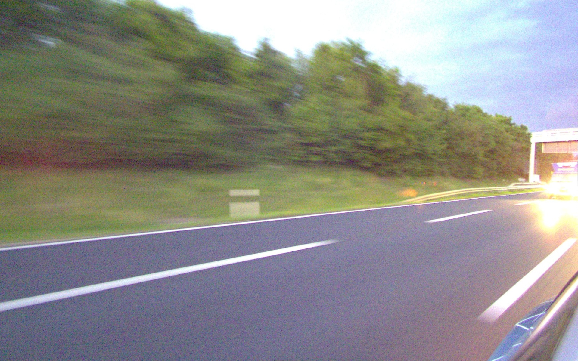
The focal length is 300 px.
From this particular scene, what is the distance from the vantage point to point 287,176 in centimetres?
1836

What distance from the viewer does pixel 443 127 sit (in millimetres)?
37300

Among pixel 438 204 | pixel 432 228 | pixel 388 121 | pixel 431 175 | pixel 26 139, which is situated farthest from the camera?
pixel 431 175

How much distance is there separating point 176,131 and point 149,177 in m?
2.55

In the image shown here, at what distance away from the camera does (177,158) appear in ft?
47.6

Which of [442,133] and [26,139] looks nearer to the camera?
[26,139]

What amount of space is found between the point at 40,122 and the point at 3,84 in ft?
6.97

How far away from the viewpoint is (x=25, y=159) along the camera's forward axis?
11.2 metres

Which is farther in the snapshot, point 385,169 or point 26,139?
point 385,169

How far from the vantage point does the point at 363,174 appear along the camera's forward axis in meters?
23.8

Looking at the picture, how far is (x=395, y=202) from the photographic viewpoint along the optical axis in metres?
17.5

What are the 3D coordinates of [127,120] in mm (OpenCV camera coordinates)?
(-6967, -2407, 13198)

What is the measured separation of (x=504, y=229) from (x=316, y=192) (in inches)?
400

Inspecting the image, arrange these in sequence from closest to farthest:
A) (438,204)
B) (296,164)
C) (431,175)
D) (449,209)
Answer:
(449,209), (438,204), (296,164), (431,175)

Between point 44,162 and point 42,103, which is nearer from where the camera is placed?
point 42,103

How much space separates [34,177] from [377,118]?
21257mm

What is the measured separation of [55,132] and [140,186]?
3486mm

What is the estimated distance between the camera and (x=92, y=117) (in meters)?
12.2

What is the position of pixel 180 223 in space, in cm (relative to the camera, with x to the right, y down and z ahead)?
(-337, 144, 962)

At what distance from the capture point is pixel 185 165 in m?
15.2

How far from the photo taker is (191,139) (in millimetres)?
14714

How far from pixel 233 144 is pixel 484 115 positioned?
1882 inches

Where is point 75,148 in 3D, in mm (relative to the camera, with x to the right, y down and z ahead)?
(-8147, -1080, 11586)
